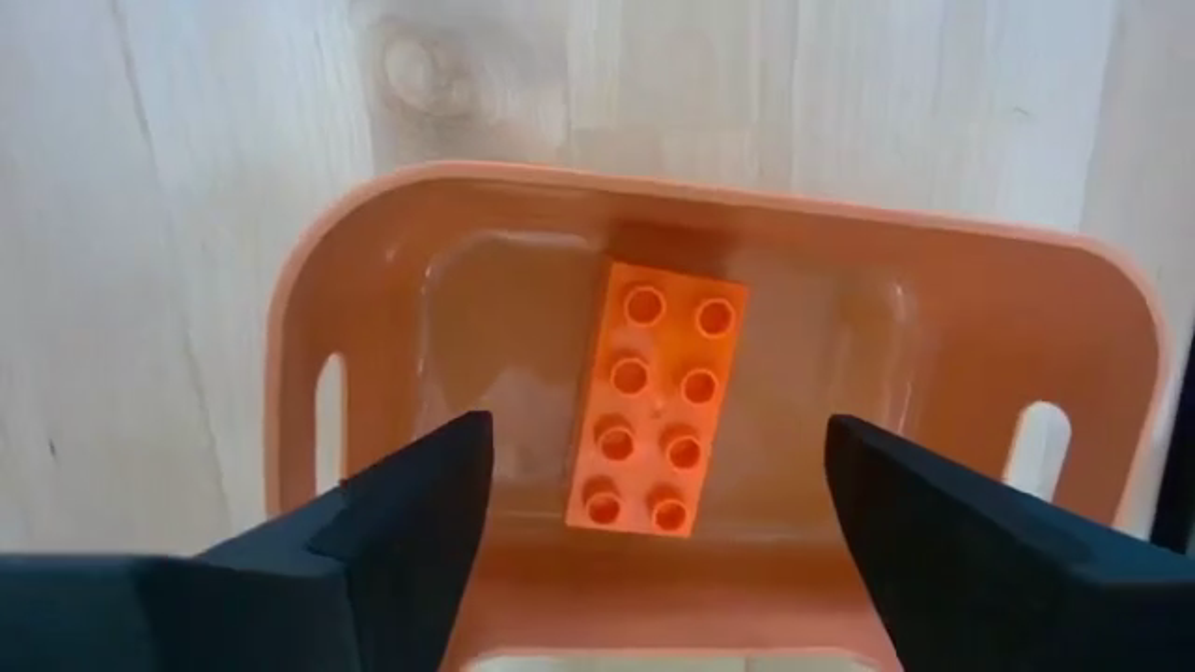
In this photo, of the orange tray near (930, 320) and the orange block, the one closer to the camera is the orange block.
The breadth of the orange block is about 30 millimetres.
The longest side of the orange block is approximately 59 millimetres.
